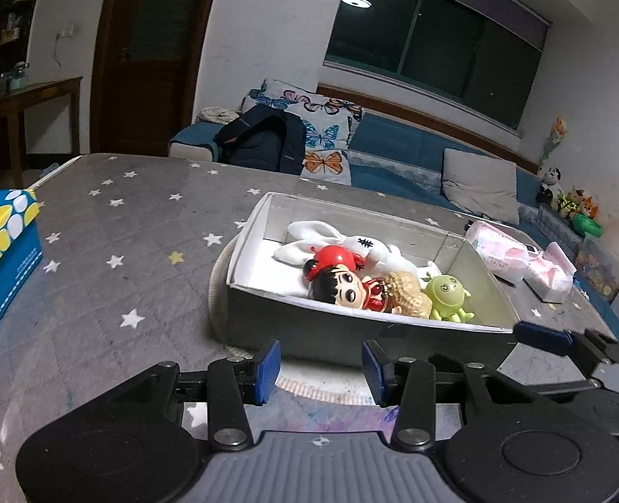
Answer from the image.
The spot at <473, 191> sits 1.86 metres from the camera.
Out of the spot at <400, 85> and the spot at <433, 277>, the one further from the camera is the spot at <400, 85>.
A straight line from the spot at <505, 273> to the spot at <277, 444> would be 0.53 metres long.
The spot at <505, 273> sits 0.46 metres from the camera.
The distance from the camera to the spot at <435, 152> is 1.93 metres.
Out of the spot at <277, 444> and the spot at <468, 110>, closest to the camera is the spot at <277, 444>.
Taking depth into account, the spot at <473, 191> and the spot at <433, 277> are 1.83 metres apart.
